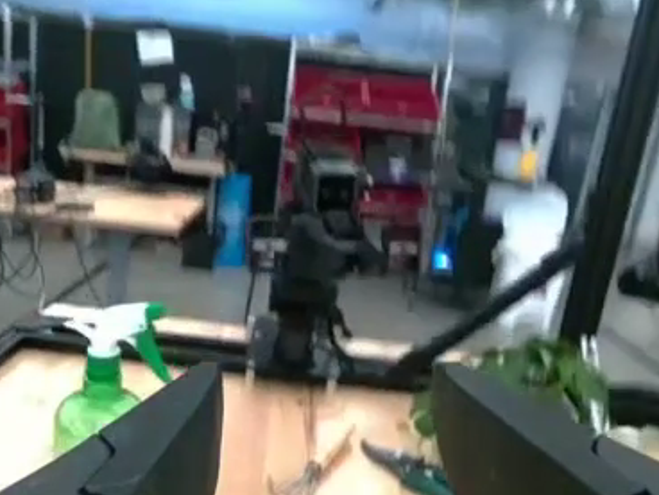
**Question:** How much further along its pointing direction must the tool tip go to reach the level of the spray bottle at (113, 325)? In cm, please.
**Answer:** It's 36.6 cm.

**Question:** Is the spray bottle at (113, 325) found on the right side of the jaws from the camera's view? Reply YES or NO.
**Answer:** NO.

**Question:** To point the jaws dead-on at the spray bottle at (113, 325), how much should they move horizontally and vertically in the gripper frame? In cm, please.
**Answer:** The gripper should go 15.5 cm left and 14.3 cm down.

